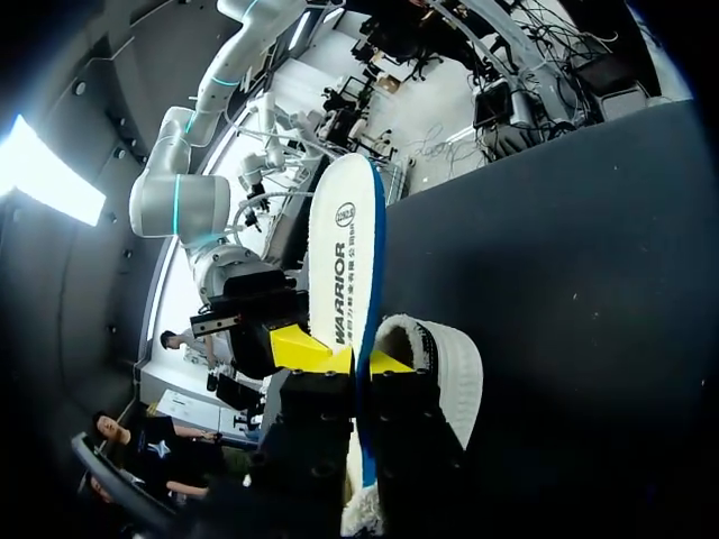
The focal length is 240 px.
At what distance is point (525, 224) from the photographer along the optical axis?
13.6 cm

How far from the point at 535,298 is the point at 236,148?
5040mm

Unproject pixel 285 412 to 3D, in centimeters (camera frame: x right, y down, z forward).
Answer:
(-2.6, 5.0, 6.7)

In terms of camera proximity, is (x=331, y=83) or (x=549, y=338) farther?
(x=331, y=83)

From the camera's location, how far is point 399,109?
273.7cm

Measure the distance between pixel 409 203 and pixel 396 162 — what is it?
1.955 meters

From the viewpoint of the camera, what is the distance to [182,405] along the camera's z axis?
2427 millimetres

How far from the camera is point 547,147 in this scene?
12.5 centimetres

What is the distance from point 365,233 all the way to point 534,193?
0.435 feet

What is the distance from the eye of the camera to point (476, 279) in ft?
0.533

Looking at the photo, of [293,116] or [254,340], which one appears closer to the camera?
[254,340]

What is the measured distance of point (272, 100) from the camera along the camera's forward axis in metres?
1.043

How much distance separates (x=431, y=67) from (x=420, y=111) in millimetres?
1039

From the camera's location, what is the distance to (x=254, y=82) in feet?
11.680

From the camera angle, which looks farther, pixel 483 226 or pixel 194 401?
pixel 194 401

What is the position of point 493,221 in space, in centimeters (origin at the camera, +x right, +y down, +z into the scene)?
(10.2, -3.4, 16.3)

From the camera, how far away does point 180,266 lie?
3363 mm
